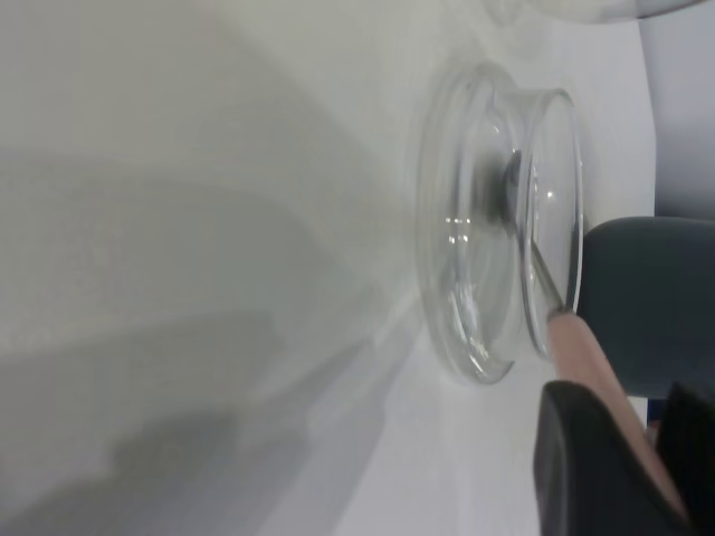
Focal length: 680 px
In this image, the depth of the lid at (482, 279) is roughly 8.4 in.
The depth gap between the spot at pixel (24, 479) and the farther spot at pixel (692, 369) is 9.8 in.
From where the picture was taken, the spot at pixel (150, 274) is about 3.6 in away.
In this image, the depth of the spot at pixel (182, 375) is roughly 3.9 in.
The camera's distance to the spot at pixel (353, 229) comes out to 5.5 in.
